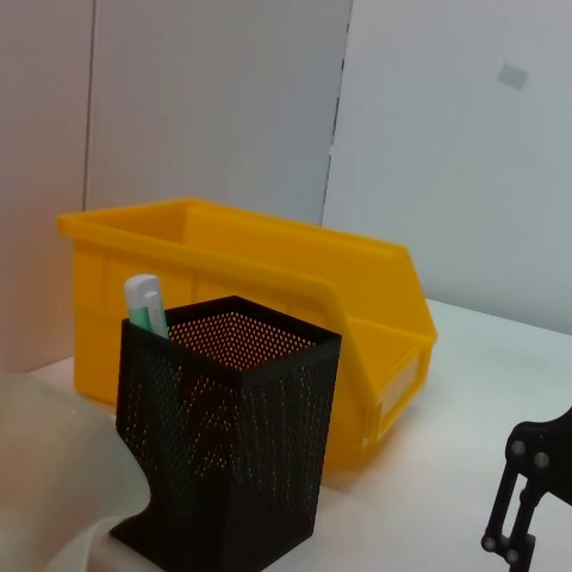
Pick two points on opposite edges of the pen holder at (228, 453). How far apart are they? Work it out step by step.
Physical span ≈ 9.6 cm
Edge pixels: (116, 429), (326, 442)
Apparent span = √((326 − 116)² + (442 − 429)²) = 210 px
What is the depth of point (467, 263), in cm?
85.2
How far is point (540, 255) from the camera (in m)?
0.825
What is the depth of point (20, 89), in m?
0.443
